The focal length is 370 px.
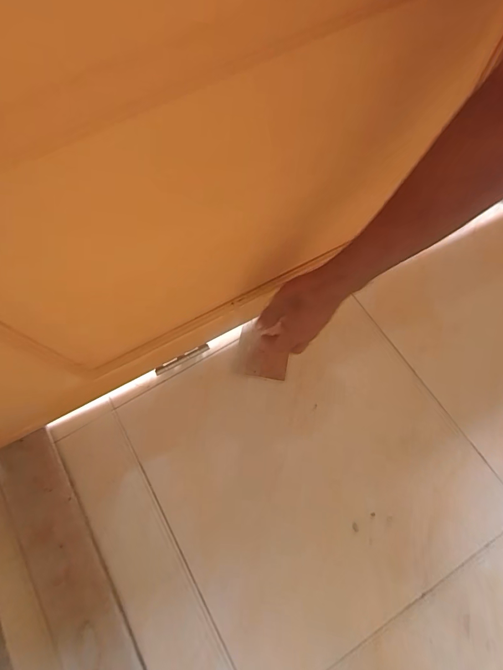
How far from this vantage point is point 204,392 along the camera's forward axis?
67.7 cm

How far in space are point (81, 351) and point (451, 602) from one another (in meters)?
0.652

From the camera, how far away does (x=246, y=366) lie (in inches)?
26.88

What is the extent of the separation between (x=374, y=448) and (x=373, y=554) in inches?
6.30

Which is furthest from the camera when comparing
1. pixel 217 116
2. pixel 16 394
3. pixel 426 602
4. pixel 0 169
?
pixel 426 602

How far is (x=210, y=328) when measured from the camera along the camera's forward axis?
0.631m

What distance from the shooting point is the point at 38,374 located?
486 millimetres

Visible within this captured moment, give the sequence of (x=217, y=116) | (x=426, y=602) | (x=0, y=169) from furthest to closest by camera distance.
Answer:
1. (x=426, y=602)
2. (x=217, y=116)
3. (x=0, y=169)

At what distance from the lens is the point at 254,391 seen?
67.0 centimetres

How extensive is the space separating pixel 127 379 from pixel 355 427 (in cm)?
40.9

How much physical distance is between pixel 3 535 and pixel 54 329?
38.2 cm

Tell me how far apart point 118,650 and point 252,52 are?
2.384 ft

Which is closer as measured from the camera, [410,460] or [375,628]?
[375,628]

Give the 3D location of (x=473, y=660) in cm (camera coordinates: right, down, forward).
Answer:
(31.8, 46.6, 53.3)

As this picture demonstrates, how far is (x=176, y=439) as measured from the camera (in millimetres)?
653

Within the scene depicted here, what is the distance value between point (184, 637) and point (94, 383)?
39.5cm

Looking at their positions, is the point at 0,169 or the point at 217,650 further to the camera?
the point at 217,650

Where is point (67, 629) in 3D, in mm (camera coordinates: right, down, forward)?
(-269, 430, 543)

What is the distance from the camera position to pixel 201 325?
606 millimetres

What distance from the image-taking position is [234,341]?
2.313ft

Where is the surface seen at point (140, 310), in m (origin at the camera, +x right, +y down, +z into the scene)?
(-0.147, -0.033, 0.494)

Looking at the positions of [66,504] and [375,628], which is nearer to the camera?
[375,628]

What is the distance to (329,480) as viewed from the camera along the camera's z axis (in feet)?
2.051
